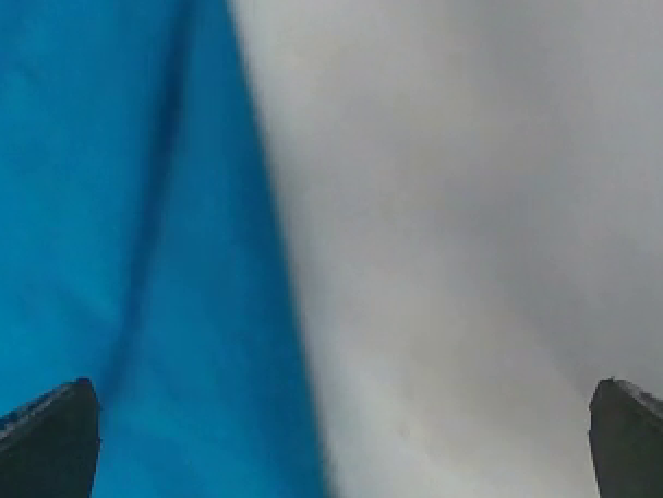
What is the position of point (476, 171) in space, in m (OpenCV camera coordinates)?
(0.029, -0.016, 0.174)

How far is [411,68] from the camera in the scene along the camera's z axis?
0.18 metres

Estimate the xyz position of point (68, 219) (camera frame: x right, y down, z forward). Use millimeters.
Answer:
(-66, -7, 216)

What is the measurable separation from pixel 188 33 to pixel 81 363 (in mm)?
90

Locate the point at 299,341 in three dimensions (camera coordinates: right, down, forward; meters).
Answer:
(-0.007, 0.021, 0.197)

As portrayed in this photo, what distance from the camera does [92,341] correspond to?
22.0cm

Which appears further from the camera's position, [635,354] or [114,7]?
[114,7]

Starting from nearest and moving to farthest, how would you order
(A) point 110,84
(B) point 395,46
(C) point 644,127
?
(C) point 644,127
(B) point 395,46
(A) point 110,84

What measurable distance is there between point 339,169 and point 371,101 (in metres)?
0.02

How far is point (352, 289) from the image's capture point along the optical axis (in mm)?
194

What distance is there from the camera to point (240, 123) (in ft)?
0.63

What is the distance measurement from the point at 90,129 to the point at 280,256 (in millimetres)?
56

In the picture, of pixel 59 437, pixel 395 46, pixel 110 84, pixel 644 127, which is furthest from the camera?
pixel 110 84

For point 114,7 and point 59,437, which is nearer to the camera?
point 59,437

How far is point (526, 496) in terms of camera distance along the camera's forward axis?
181mm

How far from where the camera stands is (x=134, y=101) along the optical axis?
20.1 cm

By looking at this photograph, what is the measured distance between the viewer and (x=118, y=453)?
223mm

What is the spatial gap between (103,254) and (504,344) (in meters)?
0.10

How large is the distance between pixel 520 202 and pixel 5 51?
134 mm

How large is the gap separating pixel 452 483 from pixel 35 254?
12.1 centimetres

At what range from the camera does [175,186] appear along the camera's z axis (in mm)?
200

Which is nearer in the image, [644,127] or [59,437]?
[59,437]

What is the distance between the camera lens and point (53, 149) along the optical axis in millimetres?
215
